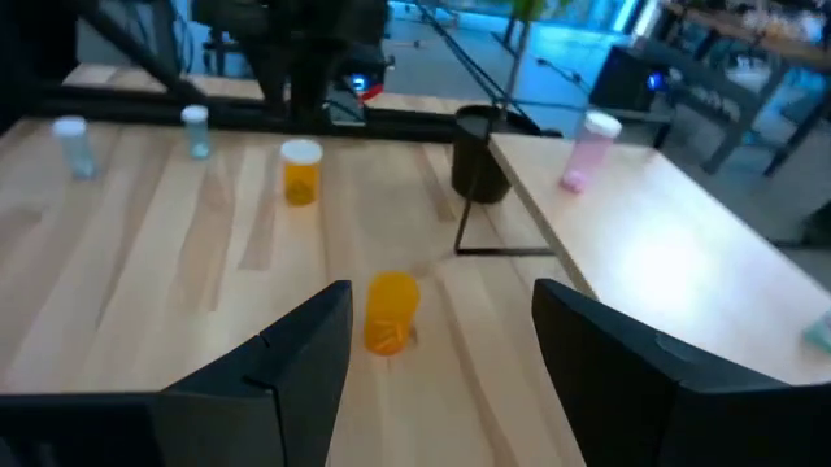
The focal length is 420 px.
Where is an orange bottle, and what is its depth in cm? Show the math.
Position in the image: (394, 287)
Edges: (385, 355), (397, 273)
Span in pixels = √((397 - 385)² + (355 - 273)²) = 83 px
Physical span ≈ 7.4 cm
Distance = focal length · physical span / span in pixels = 420 · 7.4 / 83 = 37.4 cm
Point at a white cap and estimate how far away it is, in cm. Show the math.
Position in the image: (301, 151)
Edges: (281, 151), (321, 151)
Span in pixels = 321 - 281 = 40 px
Physical span ≈ 4.5 cm
Distance = focal length · physical span / span in pixels = 420 · 4.5 / 40 = 47.2 cm
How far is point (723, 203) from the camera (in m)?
2.655
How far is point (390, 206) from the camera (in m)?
0.536
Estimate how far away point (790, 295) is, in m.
0.291
